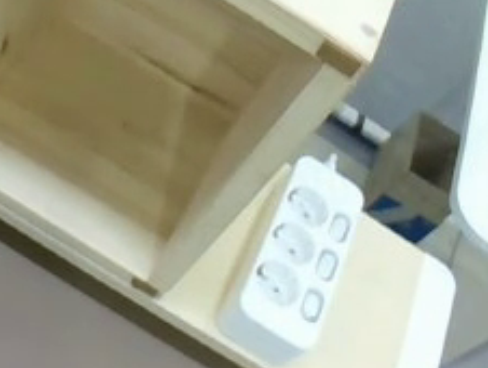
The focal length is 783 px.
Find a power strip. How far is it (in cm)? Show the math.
Pixel: (299, 254)
Edges: (260, 243), (336, 281)
Span in pixels = √((336 - 260)² + (281 - 243)²) = 85 px
Actual span ≈ 6.9 cm
Distance from the camera = focal length × actual span / span in pixels = 783 × 6.9 / 85 = 63.6 cm
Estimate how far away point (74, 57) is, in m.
0.65
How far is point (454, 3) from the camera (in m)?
2.82
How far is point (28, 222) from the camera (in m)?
0.58
